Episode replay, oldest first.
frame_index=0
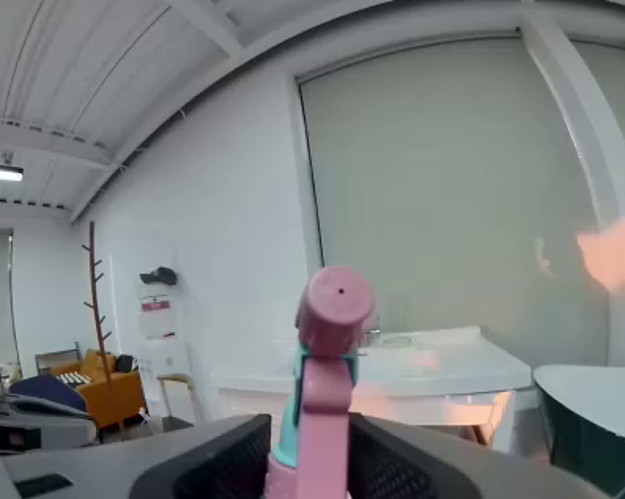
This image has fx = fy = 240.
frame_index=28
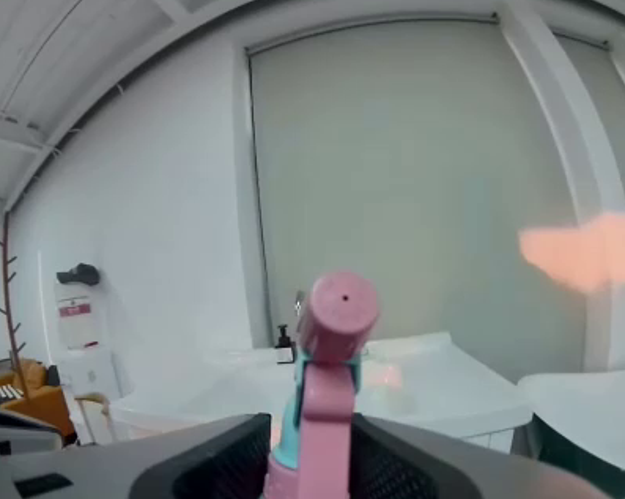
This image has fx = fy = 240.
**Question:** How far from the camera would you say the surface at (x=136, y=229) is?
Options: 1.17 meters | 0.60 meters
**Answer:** 1.17 meters

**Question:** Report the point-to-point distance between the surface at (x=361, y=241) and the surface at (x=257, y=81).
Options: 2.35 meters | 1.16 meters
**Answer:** 1.16 meters

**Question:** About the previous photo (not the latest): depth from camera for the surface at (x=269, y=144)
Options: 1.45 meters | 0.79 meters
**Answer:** 1.45 meters

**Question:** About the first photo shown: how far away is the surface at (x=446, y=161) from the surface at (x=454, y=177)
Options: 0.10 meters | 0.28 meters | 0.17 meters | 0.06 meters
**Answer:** 0.10 meters

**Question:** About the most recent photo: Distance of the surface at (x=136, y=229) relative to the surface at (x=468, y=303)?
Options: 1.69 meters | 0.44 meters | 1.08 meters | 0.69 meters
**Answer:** 1.69 meters

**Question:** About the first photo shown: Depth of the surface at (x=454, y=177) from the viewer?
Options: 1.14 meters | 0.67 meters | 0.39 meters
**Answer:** 1.14 meters

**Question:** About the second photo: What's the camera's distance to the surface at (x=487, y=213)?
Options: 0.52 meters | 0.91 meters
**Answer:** 0.91 meters

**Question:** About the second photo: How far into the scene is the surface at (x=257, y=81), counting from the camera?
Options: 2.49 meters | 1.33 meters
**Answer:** 1.33 meters

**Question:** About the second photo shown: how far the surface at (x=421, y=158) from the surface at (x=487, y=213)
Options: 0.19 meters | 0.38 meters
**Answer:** 0.38 meters

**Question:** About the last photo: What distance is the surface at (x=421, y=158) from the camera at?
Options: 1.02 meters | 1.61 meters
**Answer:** 1.02 meters

